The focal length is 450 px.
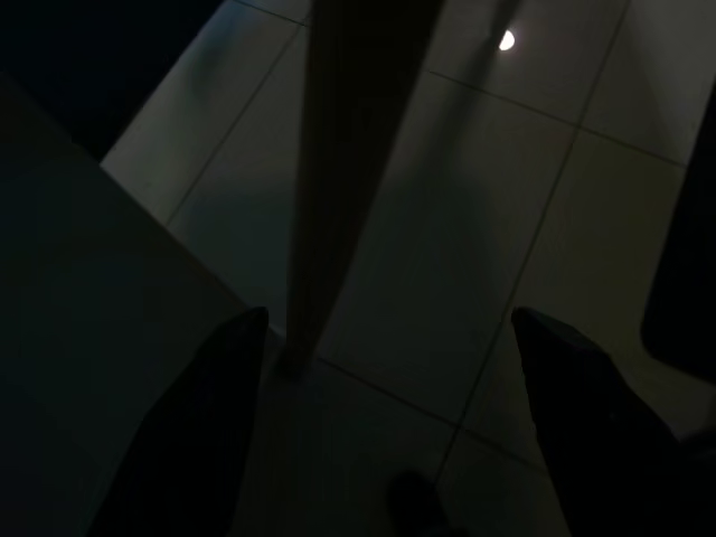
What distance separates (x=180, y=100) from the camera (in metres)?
0.838

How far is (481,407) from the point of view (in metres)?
0.668

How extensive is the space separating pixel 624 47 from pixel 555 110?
20.5 centimetres

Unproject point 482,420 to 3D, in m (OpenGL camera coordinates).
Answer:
(0.185, -0.223, -0.662)

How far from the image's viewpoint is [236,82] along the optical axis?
0.847 m

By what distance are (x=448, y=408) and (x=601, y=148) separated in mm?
545

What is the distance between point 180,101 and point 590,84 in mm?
775

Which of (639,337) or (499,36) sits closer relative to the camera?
(639,337)

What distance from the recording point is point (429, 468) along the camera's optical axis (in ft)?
2.105

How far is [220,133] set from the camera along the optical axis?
0.821 m

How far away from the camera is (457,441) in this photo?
653mm

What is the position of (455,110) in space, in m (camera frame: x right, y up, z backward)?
(0.181, 0.296, -0.828)

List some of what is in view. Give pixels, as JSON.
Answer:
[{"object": "table leg", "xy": [336, 169]}]

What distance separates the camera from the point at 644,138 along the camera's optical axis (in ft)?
2.655

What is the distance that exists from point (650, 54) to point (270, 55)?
2.411ft

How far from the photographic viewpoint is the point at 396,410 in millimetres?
666
